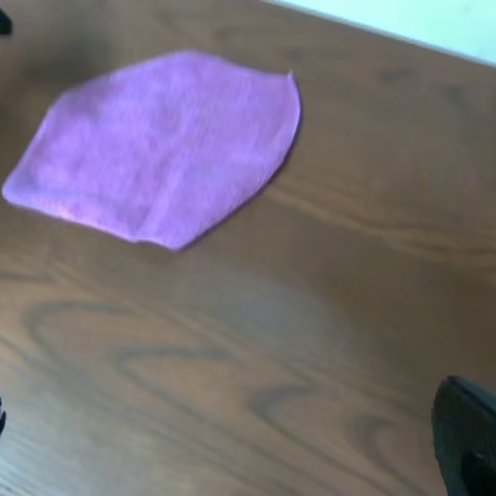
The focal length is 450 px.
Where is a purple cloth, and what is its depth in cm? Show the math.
Position in the image: (163, 142)
Opposite edges: (47, 117), (272, 173)
Size in pixels = sqrt((272 - 47)**2 + (173 - 117)**2) = 232 px
True size ~ 28.6 cm
Depth = focal length * true size / size in pixels = 450 * 28.6 / 232 = 55.5 cm
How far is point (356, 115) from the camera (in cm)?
57.4
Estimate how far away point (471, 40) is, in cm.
63.4
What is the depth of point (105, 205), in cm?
49.1
